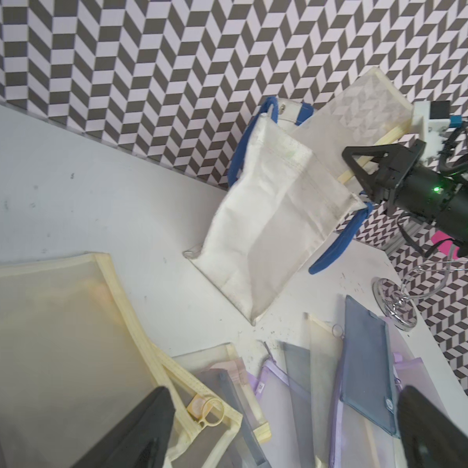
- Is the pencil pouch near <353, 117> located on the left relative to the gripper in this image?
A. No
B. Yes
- A
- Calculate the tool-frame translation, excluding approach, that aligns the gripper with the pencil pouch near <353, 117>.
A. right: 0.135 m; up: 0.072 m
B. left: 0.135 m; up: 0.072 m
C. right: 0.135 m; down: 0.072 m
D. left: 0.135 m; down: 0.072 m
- A
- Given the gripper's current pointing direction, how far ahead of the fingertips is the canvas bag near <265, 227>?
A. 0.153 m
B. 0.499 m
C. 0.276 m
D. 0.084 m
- C
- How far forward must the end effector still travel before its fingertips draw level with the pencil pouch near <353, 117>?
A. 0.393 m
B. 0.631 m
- A
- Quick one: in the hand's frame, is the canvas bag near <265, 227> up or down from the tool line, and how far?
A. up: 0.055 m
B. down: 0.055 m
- B
